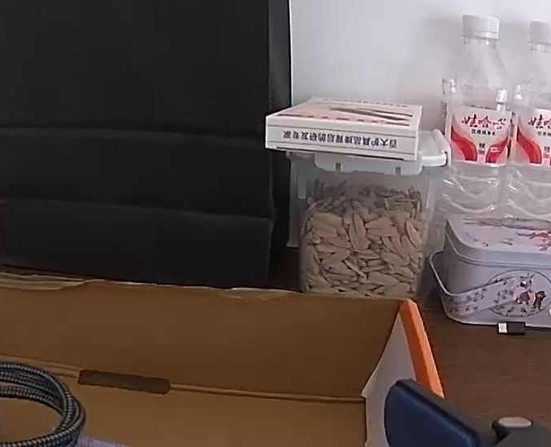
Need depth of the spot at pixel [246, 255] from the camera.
18.8 in
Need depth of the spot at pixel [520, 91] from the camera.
18.9 in
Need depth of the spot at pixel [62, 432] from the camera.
9.2 in
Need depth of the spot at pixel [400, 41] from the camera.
20.3 in
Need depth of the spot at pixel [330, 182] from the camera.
17.7 in
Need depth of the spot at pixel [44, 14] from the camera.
17.7 in
